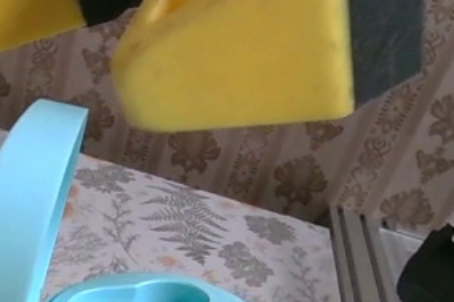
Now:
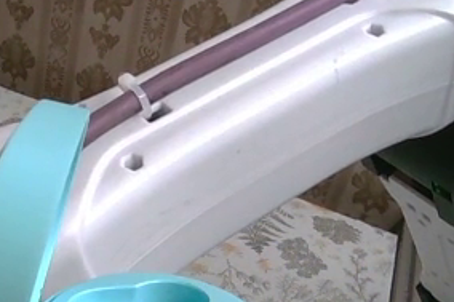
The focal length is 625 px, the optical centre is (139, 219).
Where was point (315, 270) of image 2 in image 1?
[263, 277]
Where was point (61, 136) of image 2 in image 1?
moved
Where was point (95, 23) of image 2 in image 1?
out of view
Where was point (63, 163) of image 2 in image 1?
moved
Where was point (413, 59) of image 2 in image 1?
out of view
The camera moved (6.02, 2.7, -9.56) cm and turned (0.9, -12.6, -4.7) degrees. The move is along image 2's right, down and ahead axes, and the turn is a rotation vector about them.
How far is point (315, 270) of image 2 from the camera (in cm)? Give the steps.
Match in image 1: (263, 277)
Lens distortion: small
Without the rotation = (263, 277) rotated by (-0.9, 12.6, 4.7) degrees = (409, 308)
Parallax in x = 409 - 315 = 94 px
Pixels from centre = 409 - 139 = 270 px
Depth = (focal length × move right - pixels from centre × move ahead) / parallax = (625 × 6.02 - 270 × (-9.56)) / 94 = (3762.5 - (-2581.2)) / 94 = 6343.7 / 94 = 67.5 cm
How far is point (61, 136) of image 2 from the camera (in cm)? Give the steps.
Match in image 1: it moved, so can't triangulate
Depth by eye ≈ 8.0 cm
